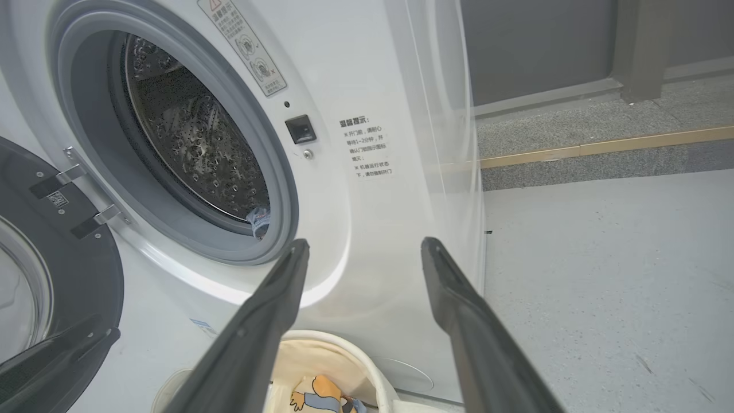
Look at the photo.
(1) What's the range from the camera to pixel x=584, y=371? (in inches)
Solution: About 17.6 inches.
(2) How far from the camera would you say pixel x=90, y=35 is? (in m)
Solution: It's about 0.262 metres away.
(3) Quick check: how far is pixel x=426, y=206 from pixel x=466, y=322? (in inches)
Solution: Around 6.4 inches, point to point.
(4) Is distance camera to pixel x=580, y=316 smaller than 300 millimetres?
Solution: no
